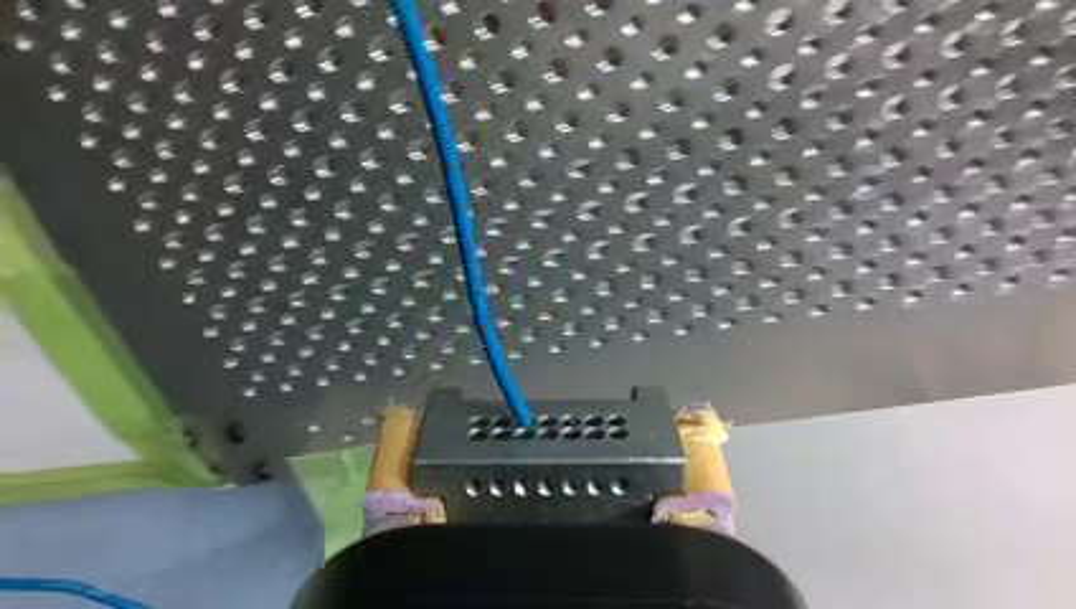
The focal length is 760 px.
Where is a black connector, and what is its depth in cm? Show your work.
Location: (546, 463)
Edge pixels: (414, 454), (678, 454)
Size in the image = 678 - 414 = 264 px
Real size ≈ 3.4 cm
Depth = focal length * real size / size in the image = 760 * 3.4 / 264 = 9.8 cm
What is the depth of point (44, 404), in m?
0.402
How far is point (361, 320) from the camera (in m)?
0.361
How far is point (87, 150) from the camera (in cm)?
30.8
